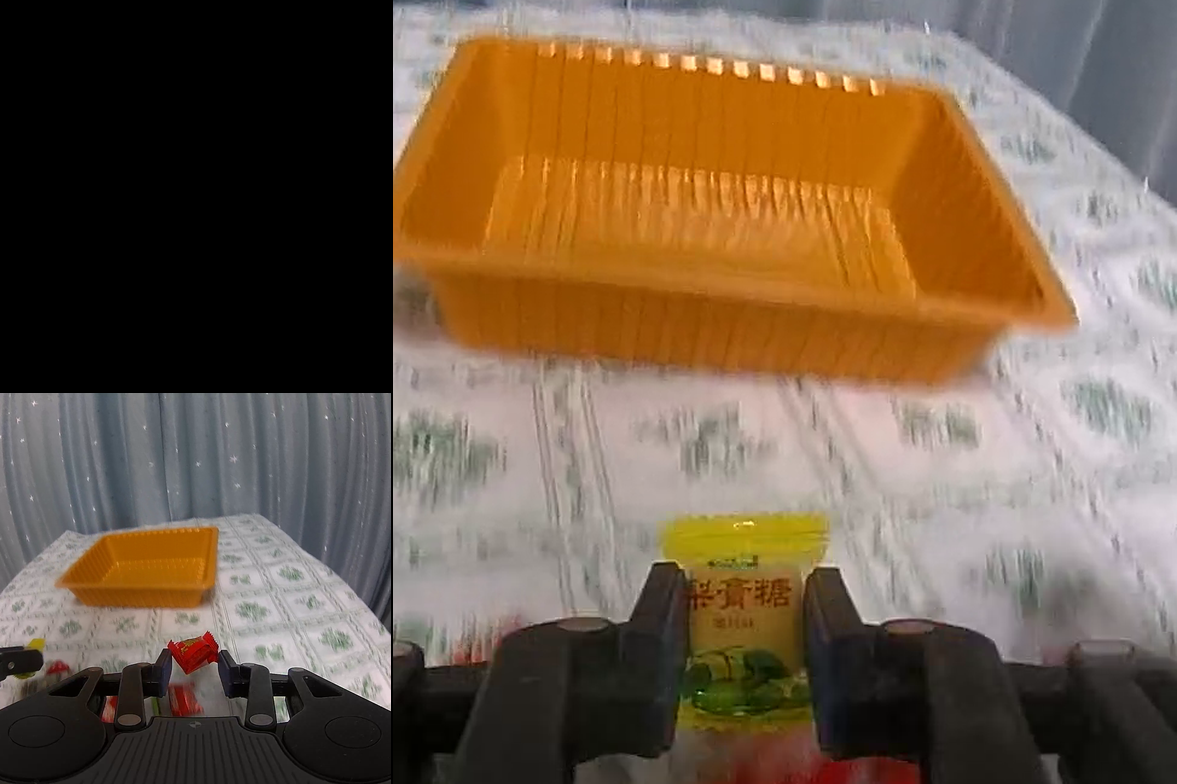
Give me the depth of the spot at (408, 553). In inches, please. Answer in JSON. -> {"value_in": 10.7}
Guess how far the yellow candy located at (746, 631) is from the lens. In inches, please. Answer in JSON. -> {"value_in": 5.8}
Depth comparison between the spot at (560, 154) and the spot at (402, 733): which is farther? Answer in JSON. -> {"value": "spot at (560, 154)"}
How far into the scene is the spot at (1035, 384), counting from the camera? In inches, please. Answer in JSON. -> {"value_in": 16.3}
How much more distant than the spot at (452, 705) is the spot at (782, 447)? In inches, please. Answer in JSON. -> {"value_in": 10.3}
